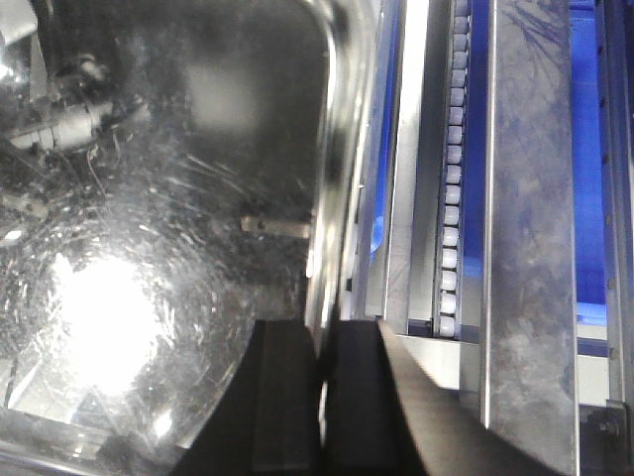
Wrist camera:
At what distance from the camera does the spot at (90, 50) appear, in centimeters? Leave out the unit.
18.0
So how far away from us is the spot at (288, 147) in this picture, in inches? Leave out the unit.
6.5
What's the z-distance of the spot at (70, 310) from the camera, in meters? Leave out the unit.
0.186
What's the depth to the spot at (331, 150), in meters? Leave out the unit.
0.157
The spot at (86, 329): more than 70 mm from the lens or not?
Yes.
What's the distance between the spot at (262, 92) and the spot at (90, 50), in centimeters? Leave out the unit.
6.9
